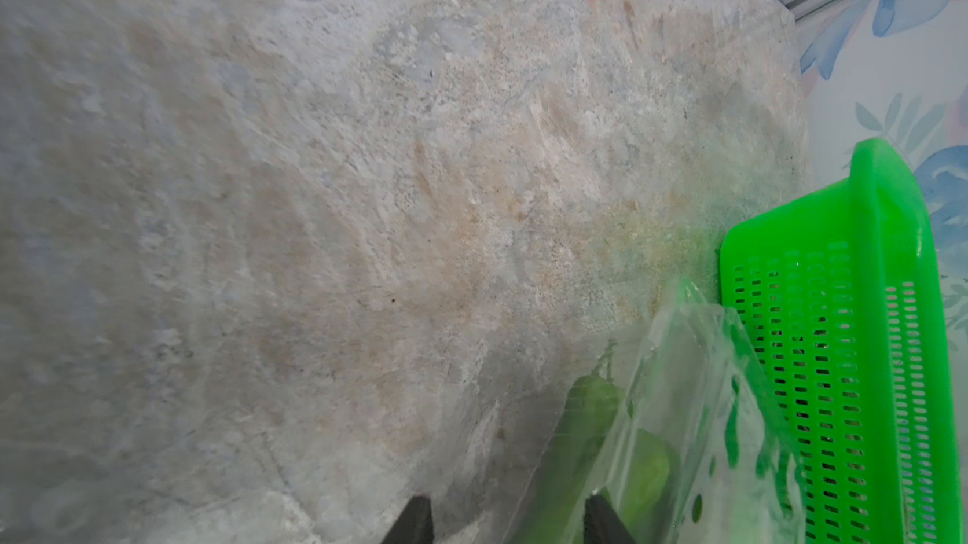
Query: How far does the TCP still need to travel forward to reach the level of the green basket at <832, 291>, in centimeters? Reply in plain English.
Result: Roughly 14.1 cm.
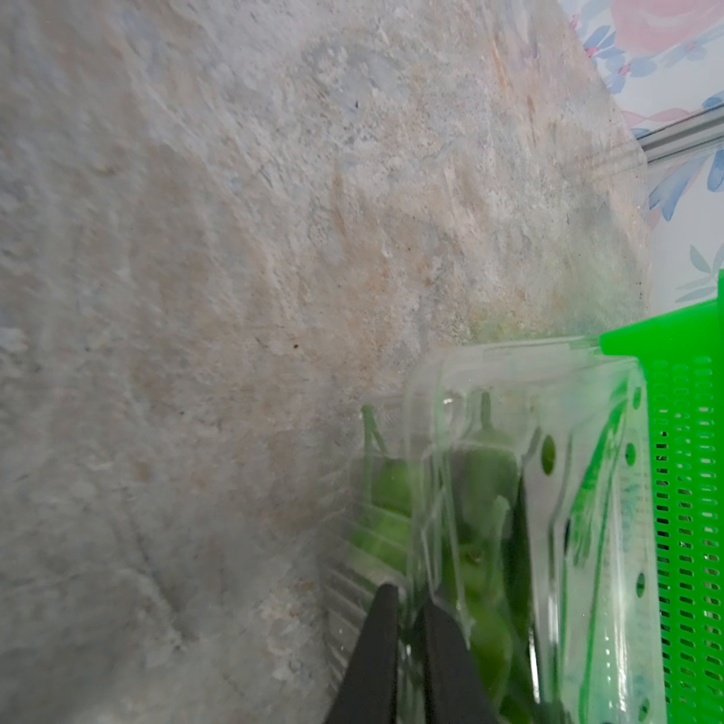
Query: How far does the TCP still need to travel forward to reach the level of the green basket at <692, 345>, in centimeters? Reply in plain English.
Result: Roughly 17.7 cm.
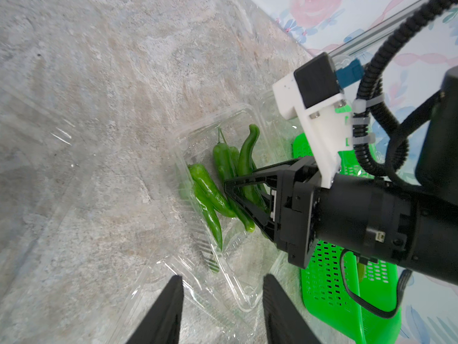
Query: How far does the TCP still need to travel forward to reach the level of the pepper at <201, 176>, in centimeters? Reply in plain English.
Result: Roughly 12.2 cm.
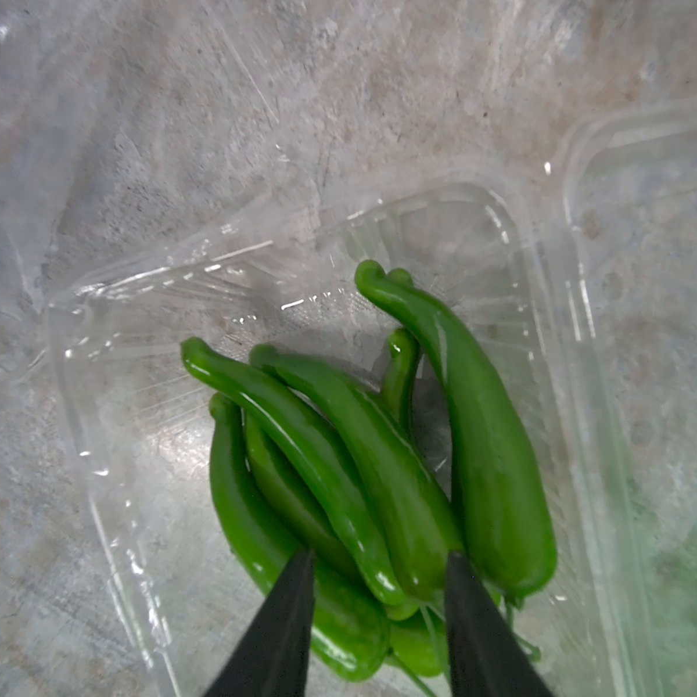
Query: How far does the TCP still need to travel forward to reach the level of the pepper at <497, 477>, in centimeters? Reply in plain English.
Result: Roughly 1.8 cm.
